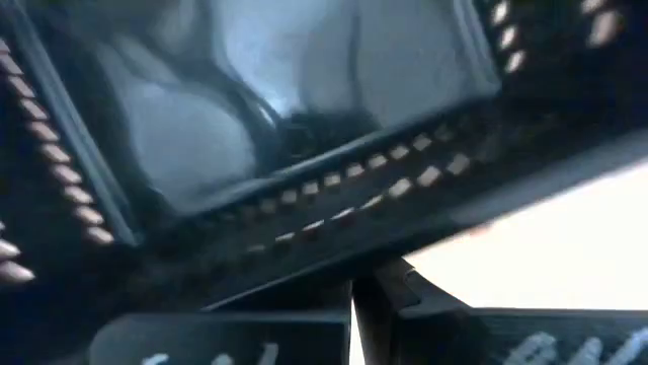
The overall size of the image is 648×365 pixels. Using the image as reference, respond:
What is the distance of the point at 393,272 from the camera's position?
7.5 centimetres

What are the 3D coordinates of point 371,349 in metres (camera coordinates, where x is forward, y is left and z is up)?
(0.079, -0.012, -0.040)

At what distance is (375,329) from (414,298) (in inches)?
0.68

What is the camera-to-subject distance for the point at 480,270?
0.16m

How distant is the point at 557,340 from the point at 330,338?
2.5 cm

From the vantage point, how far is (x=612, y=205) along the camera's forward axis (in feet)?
0.51

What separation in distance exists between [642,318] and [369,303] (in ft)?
0.16

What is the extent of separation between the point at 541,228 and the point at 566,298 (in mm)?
41

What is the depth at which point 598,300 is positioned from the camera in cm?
16.5

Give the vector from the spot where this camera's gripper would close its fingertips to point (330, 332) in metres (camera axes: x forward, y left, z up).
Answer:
(-0.074, 0.010, 0.003)

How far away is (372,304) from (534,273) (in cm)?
12.9

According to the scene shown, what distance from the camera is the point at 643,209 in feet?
0.51

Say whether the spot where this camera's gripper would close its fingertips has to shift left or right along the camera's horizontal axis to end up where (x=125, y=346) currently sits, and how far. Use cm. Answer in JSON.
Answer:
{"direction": "left", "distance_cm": 3.2}

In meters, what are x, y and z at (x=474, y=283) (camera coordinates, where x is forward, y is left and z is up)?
(0.163, -0.076, -0.049)

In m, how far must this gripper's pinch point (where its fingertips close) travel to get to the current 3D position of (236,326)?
0.08

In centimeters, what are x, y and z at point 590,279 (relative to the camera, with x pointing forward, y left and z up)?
(16.3, -13.5, -4.8)

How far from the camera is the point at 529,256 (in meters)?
0.16

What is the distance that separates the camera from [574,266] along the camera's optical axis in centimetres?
16.2

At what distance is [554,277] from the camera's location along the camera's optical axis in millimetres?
163

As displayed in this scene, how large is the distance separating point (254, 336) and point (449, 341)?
0.99 inches

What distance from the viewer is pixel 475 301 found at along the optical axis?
0.16 meters
